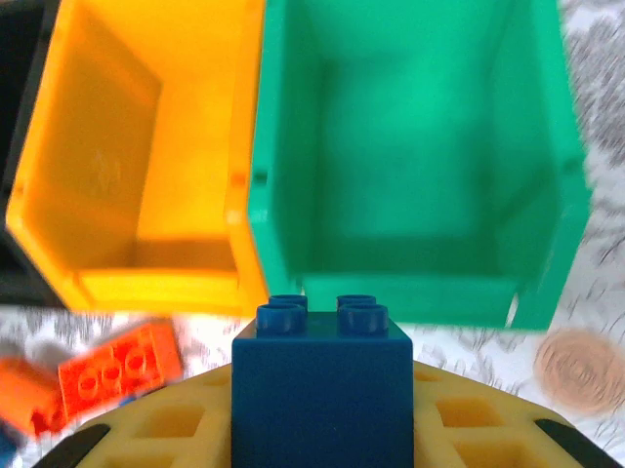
Which of these two is further from the camera: the blue brick seen at (321, 391), the green bin seen at (410, 166)? The green bin
Kindly provide the distance between the green bin seen at (410, 166) and point (53, 25). About 21.1 cm
How much distance separates the camera from the orange-yellow bin seen at (147, 146)? About 26.0 cm
So how far away from us is point (549, 34) in this picture? About 14.2 cm
In this picture, how far from the camera is point (415, 336)? About 20.0 cm
